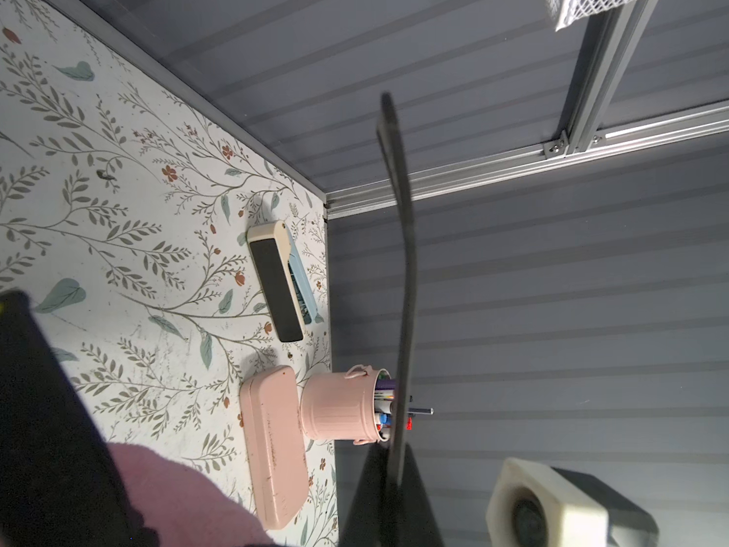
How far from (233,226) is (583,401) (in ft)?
1.81

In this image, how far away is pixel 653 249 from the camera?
0.48m

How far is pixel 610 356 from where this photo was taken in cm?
47.8

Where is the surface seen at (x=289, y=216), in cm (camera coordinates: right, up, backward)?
(-11.5, 8.3, -52.1)

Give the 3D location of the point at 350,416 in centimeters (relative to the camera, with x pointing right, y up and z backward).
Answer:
(-1.7, -18.3, -45.3)

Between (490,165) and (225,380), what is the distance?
1.695 ft

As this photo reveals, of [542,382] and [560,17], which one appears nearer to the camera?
[560,17]

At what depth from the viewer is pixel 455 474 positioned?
538mm

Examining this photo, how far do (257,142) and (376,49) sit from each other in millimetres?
222

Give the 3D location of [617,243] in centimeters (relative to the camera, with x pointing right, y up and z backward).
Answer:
(40.4, 4.4, -49.7)

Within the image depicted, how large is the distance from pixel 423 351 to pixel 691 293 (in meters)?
0.41

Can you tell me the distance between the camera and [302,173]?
1.992 feet

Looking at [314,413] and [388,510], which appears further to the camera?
[314,413]

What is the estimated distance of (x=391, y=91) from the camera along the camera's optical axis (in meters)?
0.42

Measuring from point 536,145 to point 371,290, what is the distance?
0.38 m

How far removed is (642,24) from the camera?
0.30 metres

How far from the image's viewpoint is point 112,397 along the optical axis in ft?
0.88

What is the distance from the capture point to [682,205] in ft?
1.54

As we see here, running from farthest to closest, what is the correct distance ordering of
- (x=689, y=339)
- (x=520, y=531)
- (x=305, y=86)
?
(x=689, y=339) → (x=305, y=86) → (x=520, y=531)

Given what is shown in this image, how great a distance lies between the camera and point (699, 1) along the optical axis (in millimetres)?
304

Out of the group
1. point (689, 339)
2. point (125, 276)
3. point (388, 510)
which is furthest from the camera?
point (689, 339)

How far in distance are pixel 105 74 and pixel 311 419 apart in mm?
420

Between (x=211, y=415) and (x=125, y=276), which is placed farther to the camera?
(x=211, y=415)
